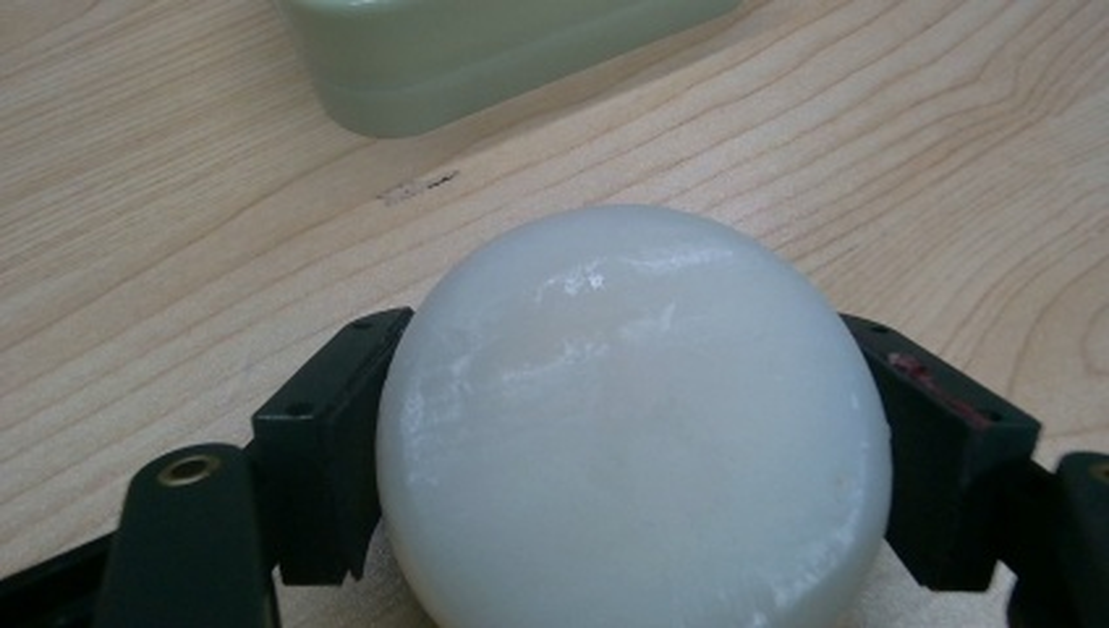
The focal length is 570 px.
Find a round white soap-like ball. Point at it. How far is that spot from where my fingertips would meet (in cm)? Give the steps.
Where the fingertips would meet: at (603, 352), depth ≈ 11.4 cm
Round white soap-like ball: at (634, 435), depth ≈ 6.6 cm
Forward = object depth - fingertip depth = 6.6 - 11.4 = -4.8 cm
Right of the fingertips ≈ 0.0 cm
Down from the fingertips ≈ 0.7 cm
Distance = √(forward² + right² + down²) = √((-4.8)² + 0.0² + 0.7²) = 4.9 cm
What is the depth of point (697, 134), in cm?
13.4
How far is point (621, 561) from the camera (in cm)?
6.1
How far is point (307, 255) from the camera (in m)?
0.121
